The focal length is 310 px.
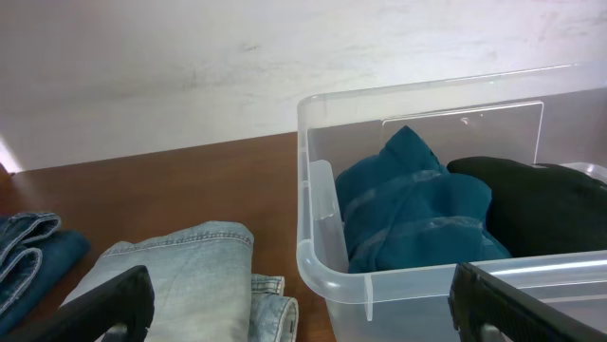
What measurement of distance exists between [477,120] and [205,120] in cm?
46.2

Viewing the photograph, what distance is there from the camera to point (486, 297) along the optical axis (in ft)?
0.255

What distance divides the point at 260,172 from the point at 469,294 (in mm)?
434

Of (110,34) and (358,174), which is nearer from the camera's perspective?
(358,174)

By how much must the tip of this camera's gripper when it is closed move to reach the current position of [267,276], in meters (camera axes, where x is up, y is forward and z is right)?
(-0.065, 0.196, -0.034)

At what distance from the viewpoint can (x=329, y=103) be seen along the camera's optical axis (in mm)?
345

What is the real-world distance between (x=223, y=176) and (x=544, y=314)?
0.480 meters

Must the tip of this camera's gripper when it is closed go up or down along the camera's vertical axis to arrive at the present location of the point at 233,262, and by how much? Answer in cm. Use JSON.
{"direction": "down", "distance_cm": 4.6}

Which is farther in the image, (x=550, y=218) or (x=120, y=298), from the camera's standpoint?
(x=550, y=218)

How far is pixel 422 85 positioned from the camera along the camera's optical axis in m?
0.345

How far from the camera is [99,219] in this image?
0.442 metres

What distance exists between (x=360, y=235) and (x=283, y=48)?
0.394m

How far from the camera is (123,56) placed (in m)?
0.532

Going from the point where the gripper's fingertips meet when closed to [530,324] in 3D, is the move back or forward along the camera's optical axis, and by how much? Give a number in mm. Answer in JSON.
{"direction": "back", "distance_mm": 32}

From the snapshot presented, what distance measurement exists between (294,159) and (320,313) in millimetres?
293

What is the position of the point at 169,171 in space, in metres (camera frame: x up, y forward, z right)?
(0.001, 0.543, -0.239)

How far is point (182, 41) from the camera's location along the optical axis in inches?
20.80

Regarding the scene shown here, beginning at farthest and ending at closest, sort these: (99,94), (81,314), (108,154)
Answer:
(108,154)
(99,94)
(81,314)

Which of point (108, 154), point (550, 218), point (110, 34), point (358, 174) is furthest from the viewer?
point (108, 154)

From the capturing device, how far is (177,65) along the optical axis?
0.546 metres

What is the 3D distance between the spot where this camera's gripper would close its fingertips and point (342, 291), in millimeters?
48

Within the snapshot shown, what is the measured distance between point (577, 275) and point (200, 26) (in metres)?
0.568

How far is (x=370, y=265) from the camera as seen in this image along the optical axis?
23.9cm

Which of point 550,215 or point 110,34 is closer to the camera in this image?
point 550,215

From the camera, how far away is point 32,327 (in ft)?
0.198

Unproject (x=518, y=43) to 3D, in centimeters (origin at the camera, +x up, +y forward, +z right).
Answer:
(24.1, 57.1, 40.1)

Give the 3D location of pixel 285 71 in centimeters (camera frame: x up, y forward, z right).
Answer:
(18.4, 56.4, -3.6)
